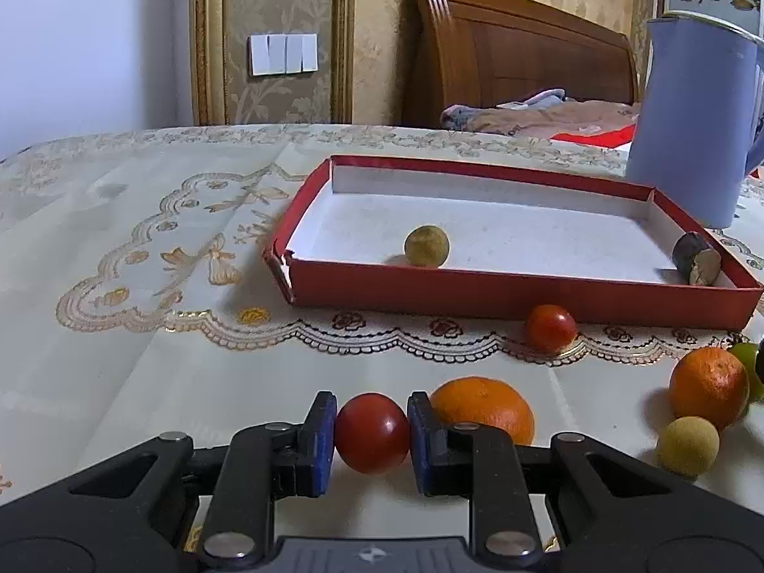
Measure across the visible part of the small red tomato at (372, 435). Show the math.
Actual size: about 2.4 cm
Endpoints: (372, 392), (372, 474)
Apparent size = 474 - 392 = 82 px
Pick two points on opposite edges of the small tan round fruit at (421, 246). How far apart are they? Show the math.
Actual size: about 2.9 cm
Endpoints: (404, 246), (449, 246)
Apparent size = 449 - 404 = 45 px
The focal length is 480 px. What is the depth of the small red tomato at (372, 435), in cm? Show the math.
Depth = focal length * actual size / apparent size = 480 * 2.4 / 82 = 14.0 cm
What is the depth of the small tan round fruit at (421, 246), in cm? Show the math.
Depth = focal length * actual size / apparent size = 480 * 2.9 / 45 = 30.9 cm
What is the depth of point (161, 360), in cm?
22.3
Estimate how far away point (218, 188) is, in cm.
44.6
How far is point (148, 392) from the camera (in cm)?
20.3
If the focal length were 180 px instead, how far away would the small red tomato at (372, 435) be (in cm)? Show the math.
Depth = focal length * actual size / apparent size = 180 * 2.4 / 82 = 5.3 cm
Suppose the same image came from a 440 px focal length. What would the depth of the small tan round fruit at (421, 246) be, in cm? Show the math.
Depth = focal length * actual size / apparent size = 440 * 2.9 / 45 = 28.4 cm
